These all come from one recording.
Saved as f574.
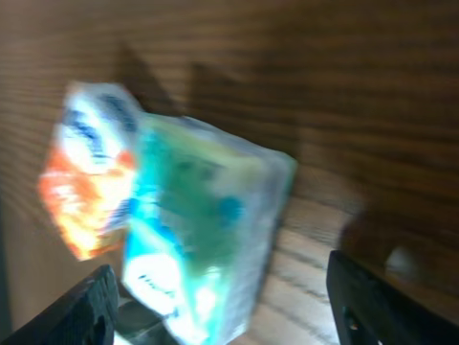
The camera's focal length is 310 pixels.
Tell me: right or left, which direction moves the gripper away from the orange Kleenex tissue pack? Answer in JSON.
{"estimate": "right"}
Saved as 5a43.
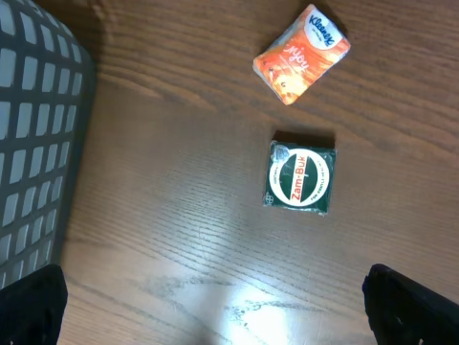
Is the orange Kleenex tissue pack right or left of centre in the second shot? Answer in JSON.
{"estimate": "right"}
